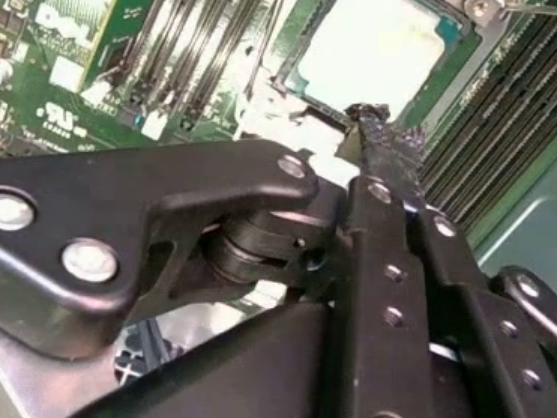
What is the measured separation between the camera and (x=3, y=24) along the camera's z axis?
22.6 centimetres

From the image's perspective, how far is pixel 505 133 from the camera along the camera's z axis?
0.231m

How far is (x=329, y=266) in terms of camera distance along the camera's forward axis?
10.5 cm

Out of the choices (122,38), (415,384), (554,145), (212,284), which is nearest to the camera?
(415,384)

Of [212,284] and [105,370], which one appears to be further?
[212,284]

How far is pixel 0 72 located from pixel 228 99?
0.087 m

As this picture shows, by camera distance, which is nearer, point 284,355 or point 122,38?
point 284,355

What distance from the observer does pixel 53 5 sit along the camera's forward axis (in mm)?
222

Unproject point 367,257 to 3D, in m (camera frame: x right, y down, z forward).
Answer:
(0.014, 0.008, 0.093)

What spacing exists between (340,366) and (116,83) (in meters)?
0.180

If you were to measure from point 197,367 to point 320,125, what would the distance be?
0.567 feet

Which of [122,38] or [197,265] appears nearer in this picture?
[197,265]

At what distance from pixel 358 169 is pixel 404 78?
8.6cm

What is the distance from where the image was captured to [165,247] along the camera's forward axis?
0.325ft

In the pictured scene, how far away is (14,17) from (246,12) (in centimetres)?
8.7

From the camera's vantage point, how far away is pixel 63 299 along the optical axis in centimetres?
6.6

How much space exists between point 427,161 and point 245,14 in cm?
9.2

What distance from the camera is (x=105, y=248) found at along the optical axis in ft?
0.244

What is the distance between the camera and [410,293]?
0.294ft

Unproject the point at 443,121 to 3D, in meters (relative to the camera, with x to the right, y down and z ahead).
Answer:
(0.065, -0.035, 0.231)

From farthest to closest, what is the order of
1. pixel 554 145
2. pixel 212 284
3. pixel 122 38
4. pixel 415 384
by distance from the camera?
1. pixel 554 145
2. pixel 122 38
3. pixel 212 284
4. pixel 415 384

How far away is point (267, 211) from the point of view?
4.21 inches

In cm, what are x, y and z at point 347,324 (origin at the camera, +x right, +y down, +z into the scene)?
(0.9, 1.5, 7.7)
